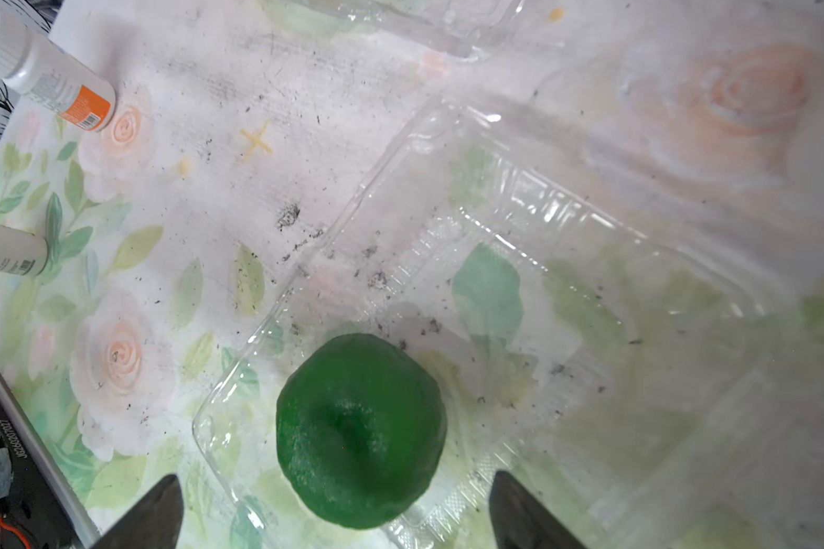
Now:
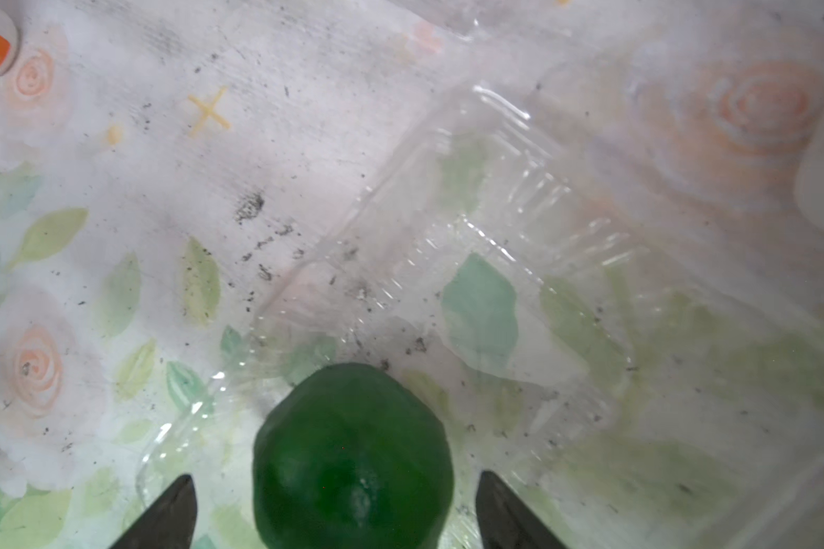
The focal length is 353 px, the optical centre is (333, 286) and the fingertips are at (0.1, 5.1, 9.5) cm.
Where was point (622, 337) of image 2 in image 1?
[623, 313]
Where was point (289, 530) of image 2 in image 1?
[306, 466]
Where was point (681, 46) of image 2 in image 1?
[670, 43]
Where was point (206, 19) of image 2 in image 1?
[255, 68]
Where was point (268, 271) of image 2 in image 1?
[304, 269]
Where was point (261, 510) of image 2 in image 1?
[284, 455]
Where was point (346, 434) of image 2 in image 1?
[349, 390]
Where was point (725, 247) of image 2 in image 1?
[724, 224]
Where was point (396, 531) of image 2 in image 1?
[395, 463]
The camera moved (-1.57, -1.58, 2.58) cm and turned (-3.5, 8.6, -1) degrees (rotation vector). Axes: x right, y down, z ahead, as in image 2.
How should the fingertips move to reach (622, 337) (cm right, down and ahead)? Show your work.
In image 1: (623, 313)
Lens distortion: small
With the camera's turn undone = (623, 313) rotated by (3.5, -8.6, 1) degrees = (543, 294)
Shift in x = 543 - 622 = -79 px
Pixels from centre = 543 - 333 = 210 px
Depth = (focal length * move right - pixels from centre * move ahead) / shift = (353 * (-1.57) - 210 * 2.58) / (-79) = (-554.21 - 541.8) / (-79) = -1096.01 / (-79) = 13.9 cm
Right of the camera = (x - centre x) * depth / focal length = (622 - 333) * 13.9 / 353 = 11.4 cm
Down from the camera = (y - centre y) * depth / focal length = (337 - 286) * 13.9 / 353 = 2.0 cm
From the fingertips = (right, down, depth) - fingertips = (11.4, 2.0, 13.9) - (0.1, 5.1, 9.5) = (11.3, -3.1, 4.4) cm
Between the fingers? no
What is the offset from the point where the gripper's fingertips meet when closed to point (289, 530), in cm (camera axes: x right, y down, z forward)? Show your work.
In image 1: (306, 466)
Lens distortion: small
With the camera's turn undone = (306, 466) rotated by (3.5, -8.6, 1) degrees = (250, 442)
Shift in y = 442 - 530 = -88 px
Pixels from centre = 442 - 286 = 156 px
Depth = (focal length * move down - pixels from centre * move ahead) / shift = (353 * (-1.58) - 156 * 2.58) / (-88) = (-557.74 - 402.48) / (-88) = -960.22 / (-88) = 10.9 cm
Right of the camera ~ -1.4 cm
Down from the camera ~ 7.0 cm
From the fingertips = (right, down, depth) - fingertips = (-1.4, 7.0, 10.9) - (0.1, 5.1, 9.5) = (-1.5, 1.9, 1.4) cm
Between the fingers? no
